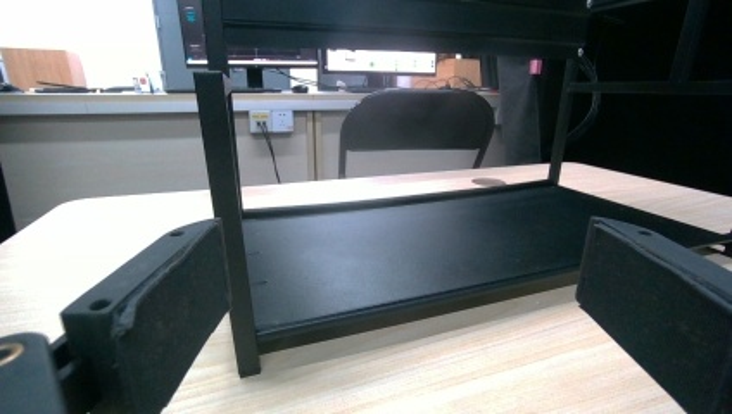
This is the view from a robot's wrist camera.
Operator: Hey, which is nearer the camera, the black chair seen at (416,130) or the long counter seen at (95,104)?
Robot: The black chair
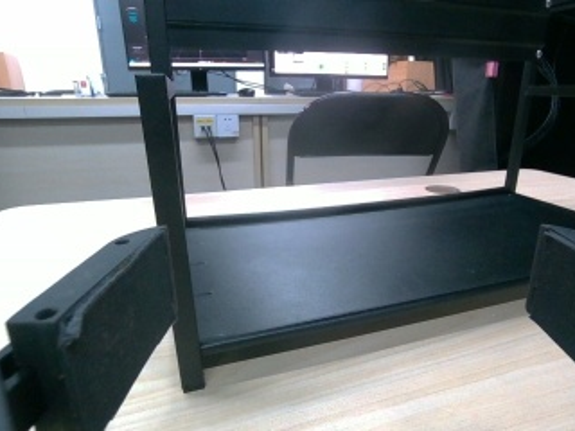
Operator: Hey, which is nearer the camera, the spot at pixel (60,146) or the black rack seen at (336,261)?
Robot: The black rack seen at (336,261)
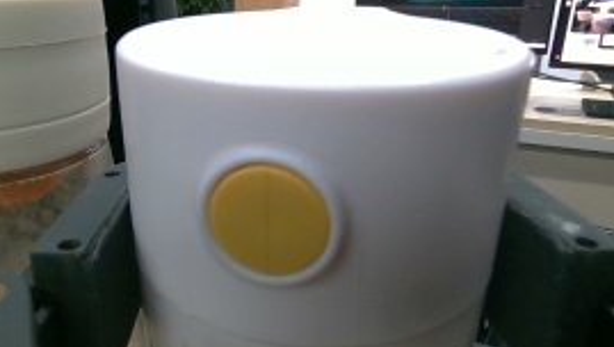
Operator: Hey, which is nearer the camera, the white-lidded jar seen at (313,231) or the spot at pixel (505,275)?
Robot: The white-lidded jar seen at (313,231)
